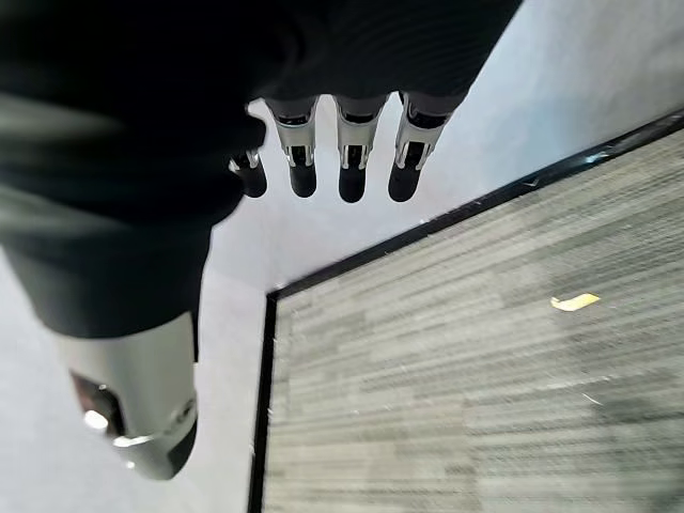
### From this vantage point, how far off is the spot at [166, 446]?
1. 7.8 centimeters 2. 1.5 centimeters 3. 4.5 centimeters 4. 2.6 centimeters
1. 7.8 centimeters

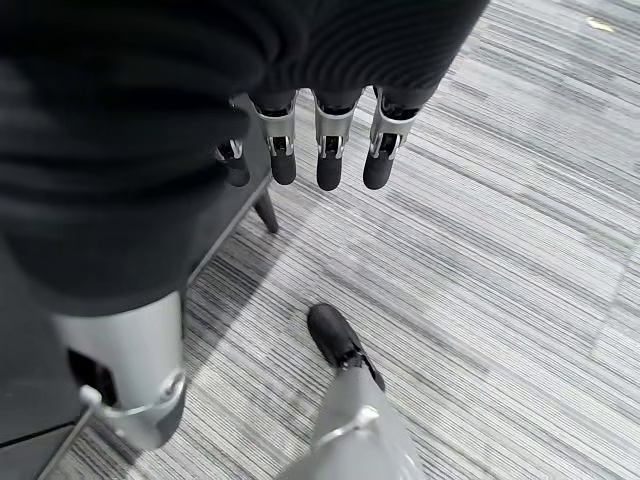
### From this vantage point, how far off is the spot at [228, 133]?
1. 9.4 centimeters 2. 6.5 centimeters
2. 6.5 centimeters

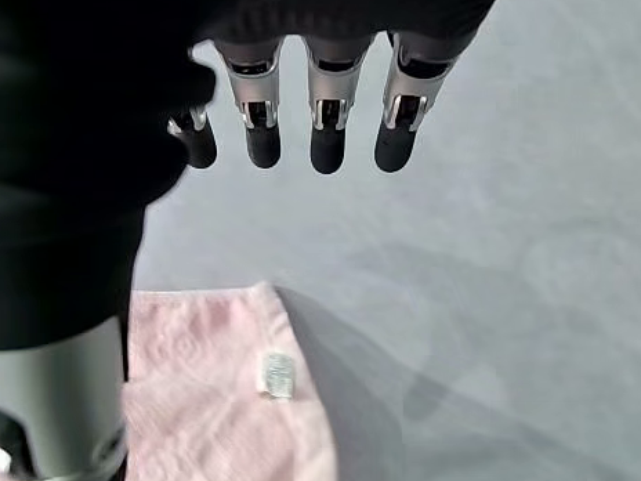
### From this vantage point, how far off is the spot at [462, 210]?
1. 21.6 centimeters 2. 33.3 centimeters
2. 33.3 centimeters

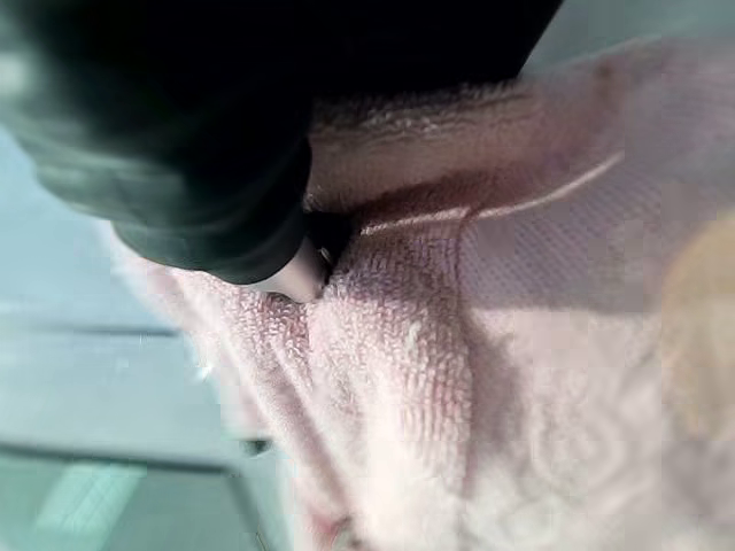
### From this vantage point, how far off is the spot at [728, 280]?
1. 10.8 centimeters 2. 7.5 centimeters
1. 10.8 centimeters

